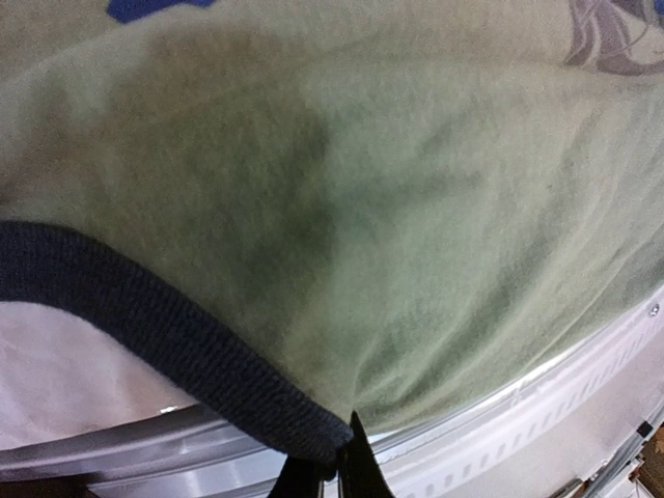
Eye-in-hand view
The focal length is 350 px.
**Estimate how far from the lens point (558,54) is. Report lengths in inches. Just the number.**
3.0

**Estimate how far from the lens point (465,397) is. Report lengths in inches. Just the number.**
4.4

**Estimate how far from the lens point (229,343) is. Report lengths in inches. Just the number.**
2.8

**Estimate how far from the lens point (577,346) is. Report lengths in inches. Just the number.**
5.1

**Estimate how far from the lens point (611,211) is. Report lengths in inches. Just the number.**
4.2

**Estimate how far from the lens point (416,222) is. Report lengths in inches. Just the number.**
3.1

